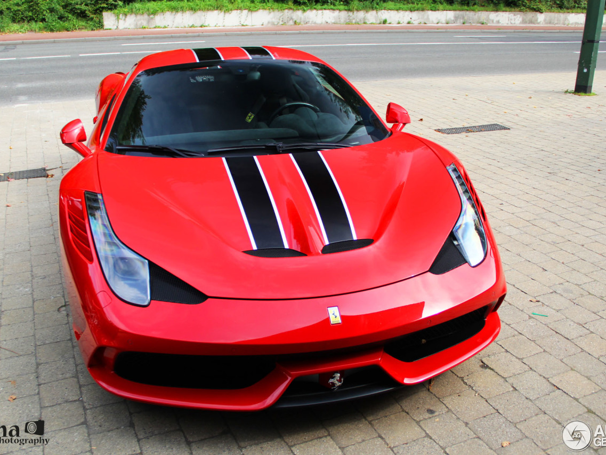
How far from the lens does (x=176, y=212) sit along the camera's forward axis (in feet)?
8.27

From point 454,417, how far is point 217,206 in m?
1.44

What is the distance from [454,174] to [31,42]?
1875 centimetres

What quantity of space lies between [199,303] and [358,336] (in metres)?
0.63

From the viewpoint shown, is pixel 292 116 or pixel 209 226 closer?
pixel 209 226

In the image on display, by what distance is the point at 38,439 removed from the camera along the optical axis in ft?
7.59

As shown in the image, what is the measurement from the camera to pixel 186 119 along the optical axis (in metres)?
3.32

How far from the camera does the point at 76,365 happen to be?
9.26 feet

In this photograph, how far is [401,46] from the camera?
1754 cm

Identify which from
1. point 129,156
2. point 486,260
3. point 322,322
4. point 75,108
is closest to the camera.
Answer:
point 322,322

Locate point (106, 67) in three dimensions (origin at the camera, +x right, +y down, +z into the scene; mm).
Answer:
(-4573, -3717, 12740)

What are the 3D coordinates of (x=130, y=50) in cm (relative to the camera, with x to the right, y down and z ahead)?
(-490, -502, 1555)

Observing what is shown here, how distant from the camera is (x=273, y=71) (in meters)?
3.77

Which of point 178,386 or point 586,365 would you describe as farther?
point 586,365

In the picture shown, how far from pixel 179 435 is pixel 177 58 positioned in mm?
2589

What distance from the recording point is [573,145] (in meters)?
6.97

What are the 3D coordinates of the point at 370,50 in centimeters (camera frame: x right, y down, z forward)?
(199, -520, 1620)

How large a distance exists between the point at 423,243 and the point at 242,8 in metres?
23.3

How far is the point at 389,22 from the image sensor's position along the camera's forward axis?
26078mm

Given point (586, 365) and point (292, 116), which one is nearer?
point (586, 365)

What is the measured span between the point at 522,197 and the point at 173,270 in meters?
3.97

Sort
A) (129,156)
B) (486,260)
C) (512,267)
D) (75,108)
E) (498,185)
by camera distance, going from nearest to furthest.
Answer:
(486,260) < (129,156) < (512,267) < (498,185) < (75,108)

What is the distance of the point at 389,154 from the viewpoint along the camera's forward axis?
315 cm
